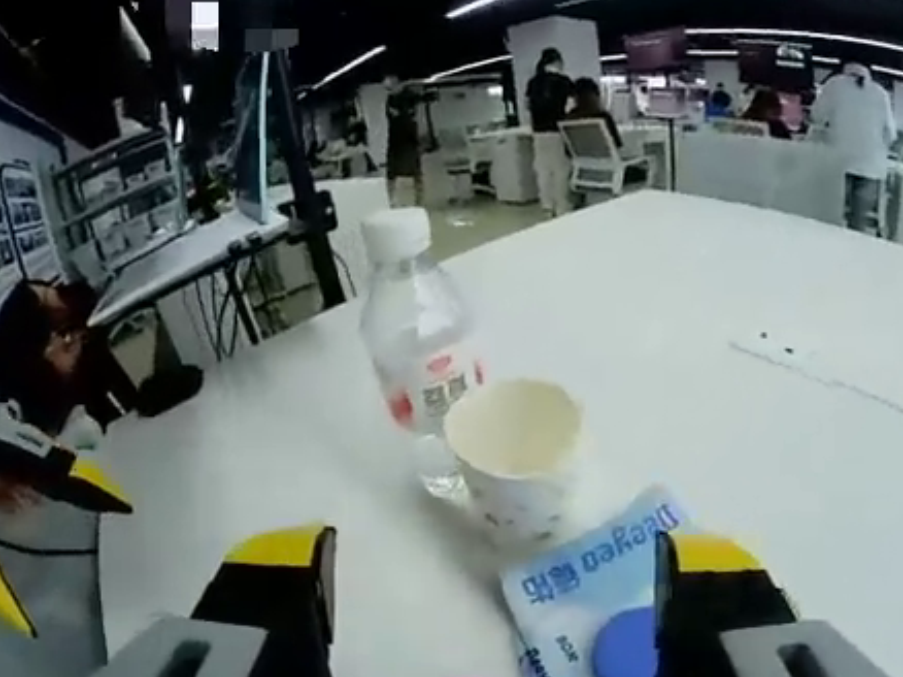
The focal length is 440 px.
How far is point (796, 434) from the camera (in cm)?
26.1
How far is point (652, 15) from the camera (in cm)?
386.5
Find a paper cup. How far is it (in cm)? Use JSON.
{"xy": [514, 430], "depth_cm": 21.4}
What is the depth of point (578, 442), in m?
0.192
